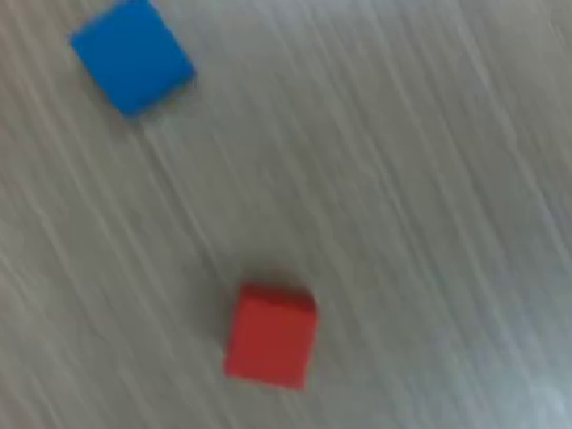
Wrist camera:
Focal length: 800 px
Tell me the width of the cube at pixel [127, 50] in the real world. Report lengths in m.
About 0.025 m
